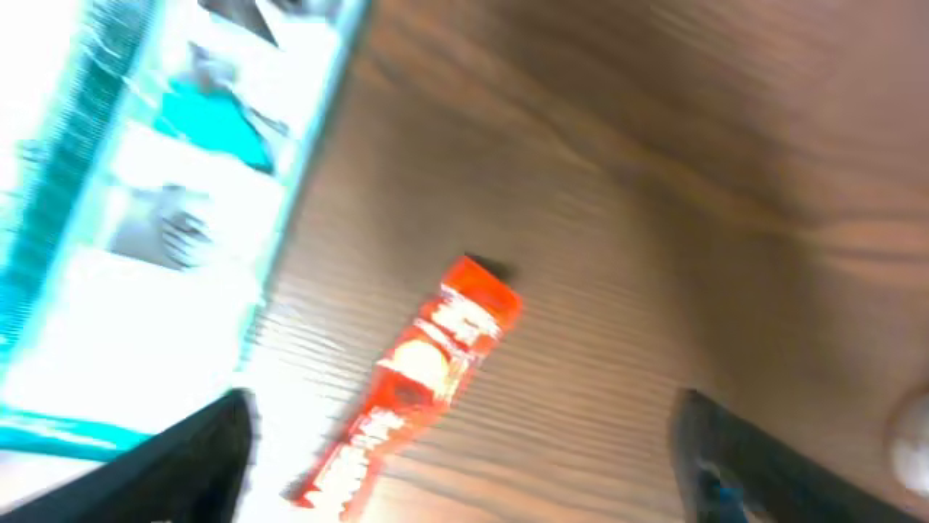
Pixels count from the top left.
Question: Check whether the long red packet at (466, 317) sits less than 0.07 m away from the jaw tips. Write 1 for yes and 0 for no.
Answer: 0

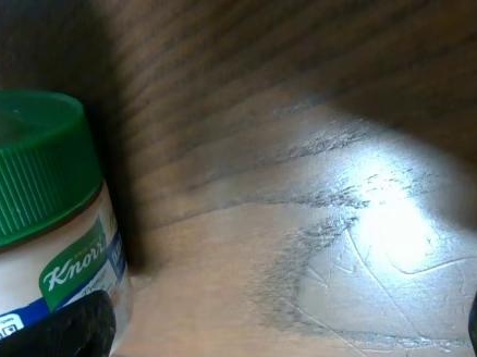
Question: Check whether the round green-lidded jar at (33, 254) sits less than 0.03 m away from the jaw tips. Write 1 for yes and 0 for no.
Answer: 0

